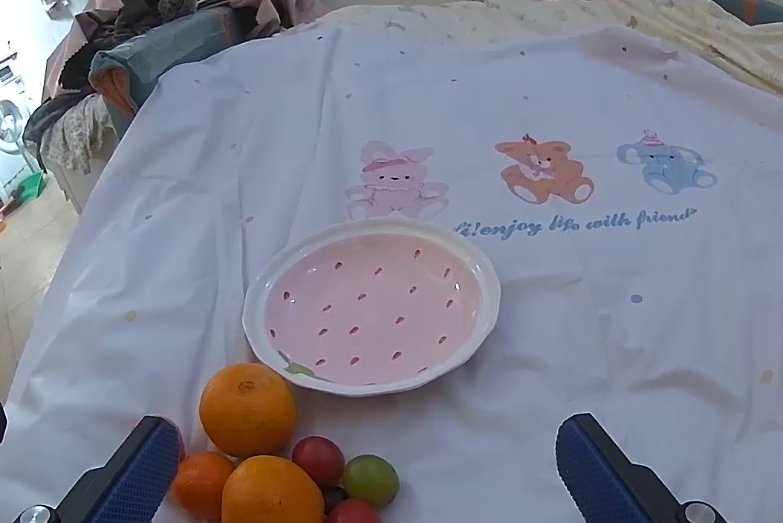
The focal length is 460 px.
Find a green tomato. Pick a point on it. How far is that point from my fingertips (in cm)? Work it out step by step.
Where the fingertips would meet: at (372, 415), depth ≈ 12.9 cm
Green tomato: at (368, 477), depth ≈ 24.2 cm
Forward = object depth − fingertip depth = 24.2 − 12.9 = 11.3 cm
Right of the fingertips ≈ -0.1 cm
Down from the fingertips ≈ 6.9 cm
Total distance = √(forward² + right² + down²) = √(11.3² + (-0.1)² + 6.9²) = 13.2 cm
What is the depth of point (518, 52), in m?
0.776
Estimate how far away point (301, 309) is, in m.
0.381
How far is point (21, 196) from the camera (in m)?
2.027
